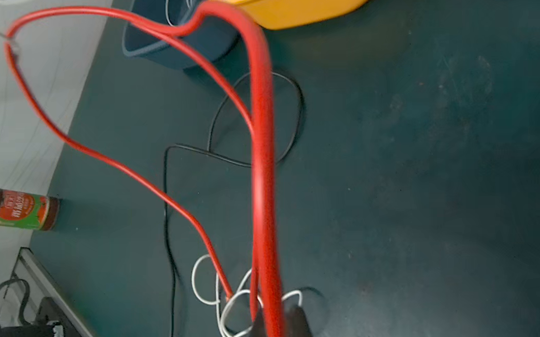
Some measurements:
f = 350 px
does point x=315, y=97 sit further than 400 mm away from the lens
no
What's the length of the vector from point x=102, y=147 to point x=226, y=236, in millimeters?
349 mm
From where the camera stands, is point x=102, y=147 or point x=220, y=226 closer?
point x=220, y=226
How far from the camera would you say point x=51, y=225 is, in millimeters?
613 mm
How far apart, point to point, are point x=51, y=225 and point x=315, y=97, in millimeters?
550 mm
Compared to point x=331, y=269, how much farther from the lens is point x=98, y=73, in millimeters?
440 mm
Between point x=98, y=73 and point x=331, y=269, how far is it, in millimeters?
619 mm
